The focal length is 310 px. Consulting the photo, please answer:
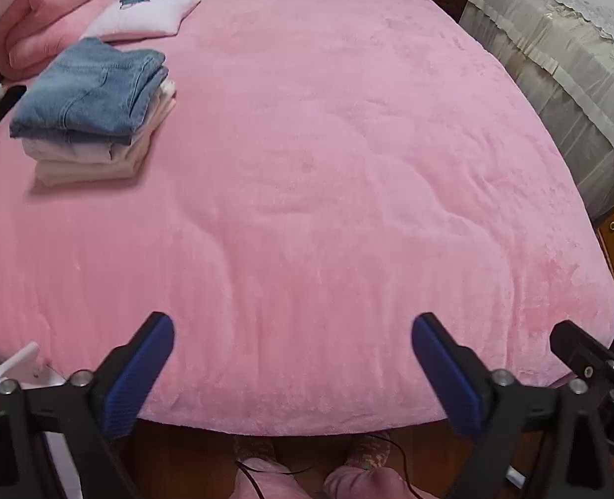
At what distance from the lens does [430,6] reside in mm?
1155

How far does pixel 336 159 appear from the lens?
59.6 cm

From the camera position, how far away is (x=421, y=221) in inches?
21.40

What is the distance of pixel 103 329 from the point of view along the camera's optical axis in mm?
411

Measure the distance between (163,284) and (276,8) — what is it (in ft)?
3.851

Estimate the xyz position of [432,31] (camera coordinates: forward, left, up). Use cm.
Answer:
(96.0, -54.0, 90.0)

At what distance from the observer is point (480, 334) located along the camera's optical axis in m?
0.463

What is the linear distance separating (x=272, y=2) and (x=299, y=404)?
56.78 inches

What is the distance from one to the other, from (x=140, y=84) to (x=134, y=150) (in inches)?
5.66

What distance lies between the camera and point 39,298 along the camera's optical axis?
0.408 m

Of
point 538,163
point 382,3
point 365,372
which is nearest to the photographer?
point 365,372

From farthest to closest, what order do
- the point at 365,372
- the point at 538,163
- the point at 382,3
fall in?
the point at 382,3
the point at 538,163
the point at 365,372

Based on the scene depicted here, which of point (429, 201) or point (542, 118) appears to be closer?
point (429, 201)

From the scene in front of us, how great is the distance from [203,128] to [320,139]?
0.859 feet

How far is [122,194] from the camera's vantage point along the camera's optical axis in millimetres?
523

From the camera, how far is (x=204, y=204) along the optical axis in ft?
1.740

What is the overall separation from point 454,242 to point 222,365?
0.454m

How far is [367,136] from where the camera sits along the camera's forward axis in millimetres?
638

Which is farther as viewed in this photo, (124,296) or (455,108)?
(455,108)

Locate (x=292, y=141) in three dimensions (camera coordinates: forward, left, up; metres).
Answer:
(0.612, 0.030, 0.225)

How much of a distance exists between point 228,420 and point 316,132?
583 mm

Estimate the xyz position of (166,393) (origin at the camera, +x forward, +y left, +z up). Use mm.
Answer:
(395, 212, -223)

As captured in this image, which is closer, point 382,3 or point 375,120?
point 375,120
